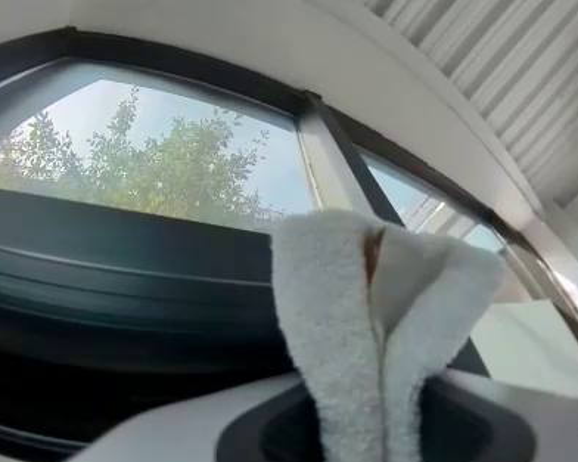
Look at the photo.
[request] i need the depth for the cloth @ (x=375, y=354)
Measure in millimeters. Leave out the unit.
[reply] 68
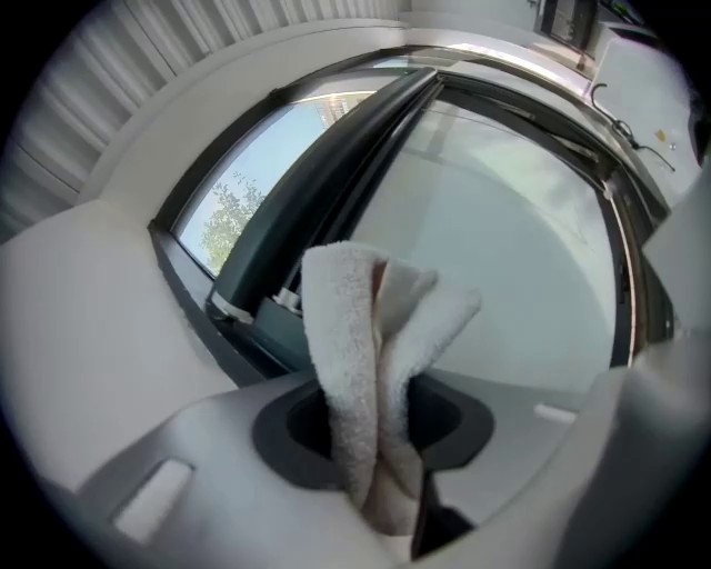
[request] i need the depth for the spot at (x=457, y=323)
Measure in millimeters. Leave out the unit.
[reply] 91
